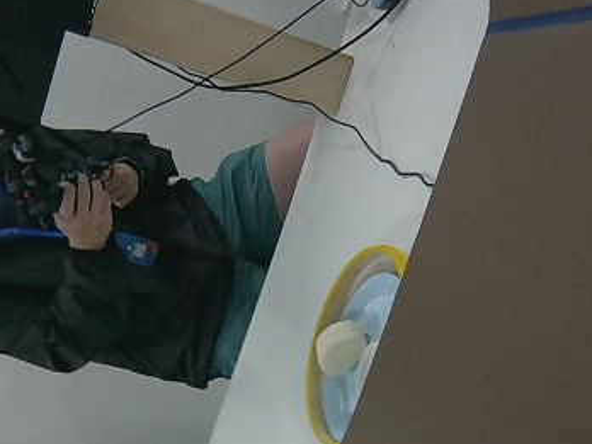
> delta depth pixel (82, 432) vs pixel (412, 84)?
By about 147.9 centimetres.
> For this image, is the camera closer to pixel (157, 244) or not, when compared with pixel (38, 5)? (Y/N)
N
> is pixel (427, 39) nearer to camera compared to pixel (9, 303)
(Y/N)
Y
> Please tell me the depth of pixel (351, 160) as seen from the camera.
Pixel (351, 160) sits about 114.5 centimetres away.
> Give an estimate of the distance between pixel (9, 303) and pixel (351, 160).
Just about 77.3 centimetres.
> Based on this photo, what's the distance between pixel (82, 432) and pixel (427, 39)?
Around 194.2 centimetres, point to point.
